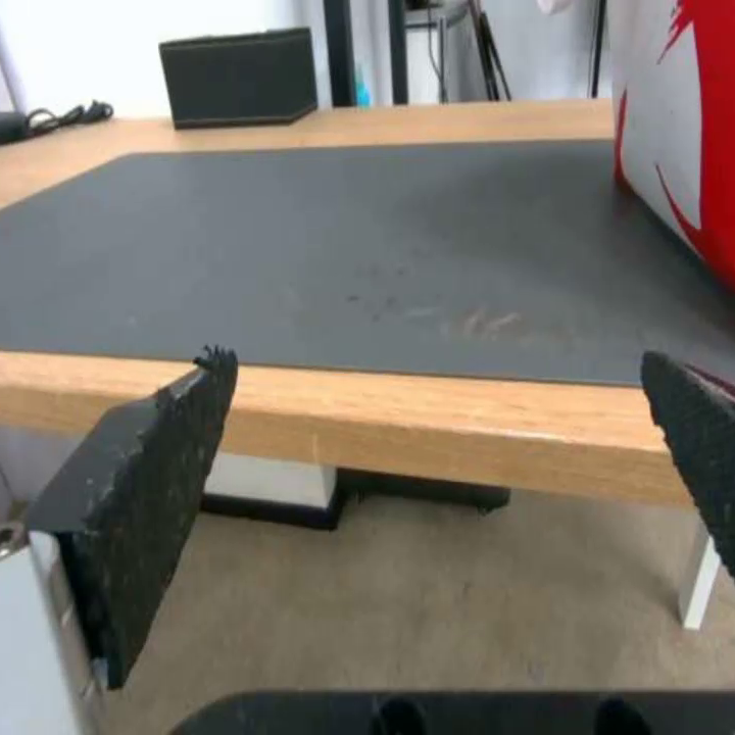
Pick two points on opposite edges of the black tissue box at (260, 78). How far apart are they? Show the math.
Actual size ≈ 22.4 cm
Endpoints: (167, 87), (313, 73)
Size in pixels = √((313 - 167)² + (87 - 73)²) = 147 px
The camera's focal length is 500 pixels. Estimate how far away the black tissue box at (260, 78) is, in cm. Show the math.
Distance = focal length × actual size / size in pixels = 500 × 22.4 / 147 = 76.2 cm
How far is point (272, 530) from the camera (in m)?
1.304
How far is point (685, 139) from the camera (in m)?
0.250
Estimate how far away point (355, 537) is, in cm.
126.8
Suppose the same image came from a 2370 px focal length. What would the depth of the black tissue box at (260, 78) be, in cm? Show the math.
Distance = focal length × actual size / size in pixels = 2370 × 22.4 / 147 = 361.1 cm
